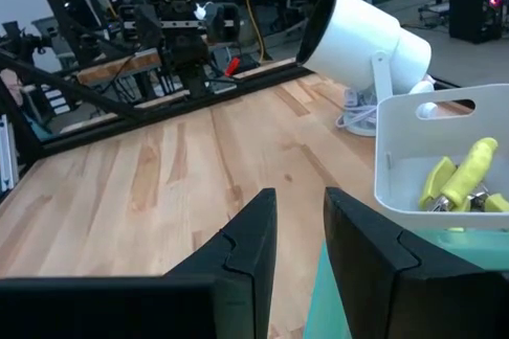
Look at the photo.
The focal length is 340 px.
| the yellow-handled scissors located at (x=461, y=175) lateral side relative to the gripper | right |
| the yellow-handled scissors located at (x=461, y=175) approach depth from fingertips (cm) | 17 |
